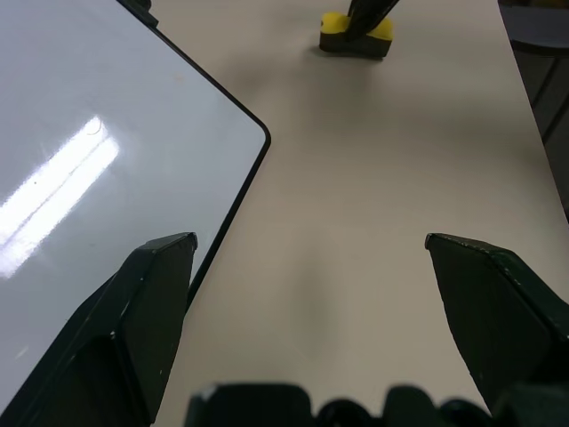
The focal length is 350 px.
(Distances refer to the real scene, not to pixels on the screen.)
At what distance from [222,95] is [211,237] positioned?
111 millimetres

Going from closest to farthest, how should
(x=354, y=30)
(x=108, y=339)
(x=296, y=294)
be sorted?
(x=108, y=339) → (x=296, y=294) → (x=354, y=30)

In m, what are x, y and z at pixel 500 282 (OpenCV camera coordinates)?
(0.044, 0.014, 0.070)

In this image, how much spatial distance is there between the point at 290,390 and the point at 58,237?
0.14 metres

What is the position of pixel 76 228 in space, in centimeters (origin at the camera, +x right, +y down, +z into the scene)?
(-9.3, 0.6, 15.6)

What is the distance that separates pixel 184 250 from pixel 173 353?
26mm

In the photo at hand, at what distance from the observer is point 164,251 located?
0.262 ft

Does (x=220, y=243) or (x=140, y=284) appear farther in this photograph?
(x=220, y=243)

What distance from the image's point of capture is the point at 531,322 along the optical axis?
0.204 feet

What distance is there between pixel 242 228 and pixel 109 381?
0.17 meters

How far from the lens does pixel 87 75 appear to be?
18.6 cm

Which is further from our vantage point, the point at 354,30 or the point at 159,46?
the point at 354,30

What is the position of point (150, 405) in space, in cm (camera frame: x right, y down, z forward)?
(-2.6, 3.7, 6.8)

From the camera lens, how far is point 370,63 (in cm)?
35.5

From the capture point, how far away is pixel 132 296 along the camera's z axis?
63mm

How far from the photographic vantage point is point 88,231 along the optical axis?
15.9 centimetres

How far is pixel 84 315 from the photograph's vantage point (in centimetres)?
6.2

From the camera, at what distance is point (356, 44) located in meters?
0.33

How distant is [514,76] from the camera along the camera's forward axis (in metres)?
0.36

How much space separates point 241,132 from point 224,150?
0.083 ft

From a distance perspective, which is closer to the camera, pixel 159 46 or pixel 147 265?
pixel 147 265

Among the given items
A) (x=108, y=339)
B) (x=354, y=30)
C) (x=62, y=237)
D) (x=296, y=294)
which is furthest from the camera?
(x=354, y=30)

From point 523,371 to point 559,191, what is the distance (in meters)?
0.26
